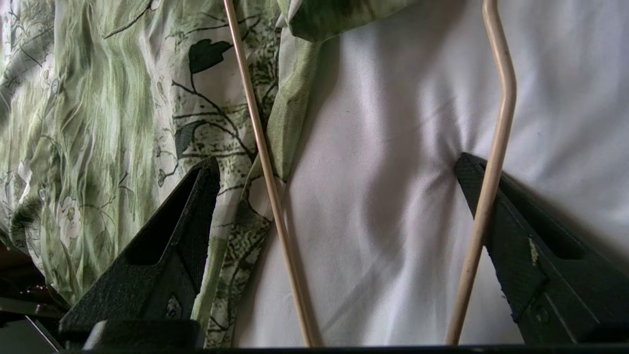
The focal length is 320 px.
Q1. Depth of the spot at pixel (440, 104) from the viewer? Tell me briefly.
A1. Roughly 104 millimetres from the viewpoint.

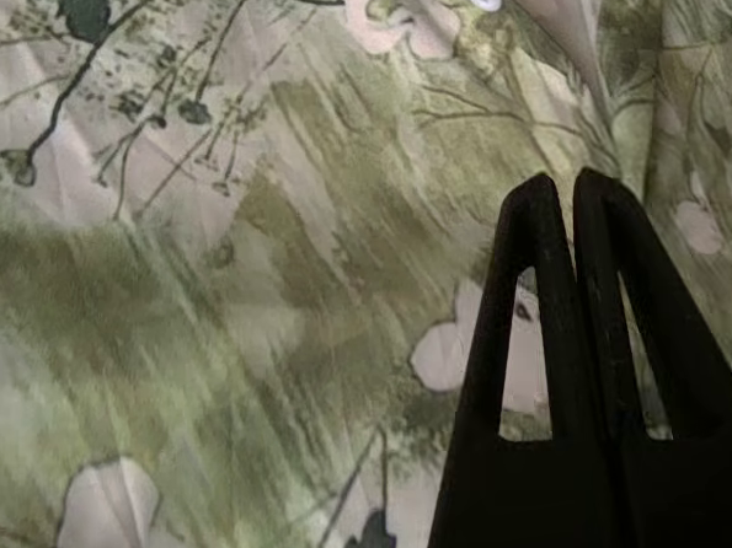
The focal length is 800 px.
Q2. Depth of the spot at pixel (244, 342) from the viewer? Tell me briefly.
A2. Roughly 223 millimetres from the viewpoint.

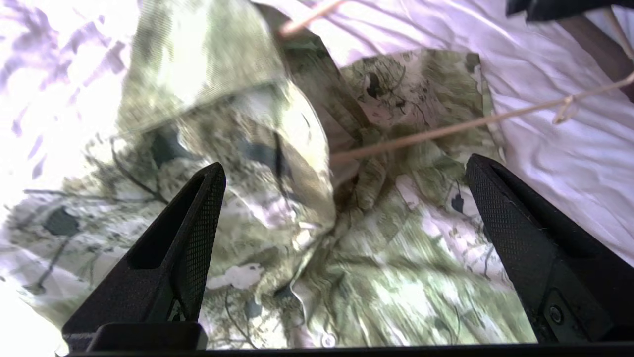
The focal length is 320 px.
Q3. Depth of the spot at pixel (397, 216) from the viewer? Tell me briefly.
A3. Roughly 355 millimetres from the viewpoint.

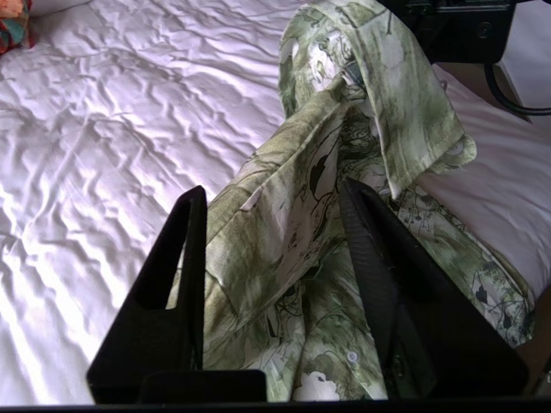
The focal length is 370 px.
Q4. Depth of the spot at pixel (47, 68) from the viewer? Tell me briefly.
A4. Roughly 695 millimetres from the viewpoint.

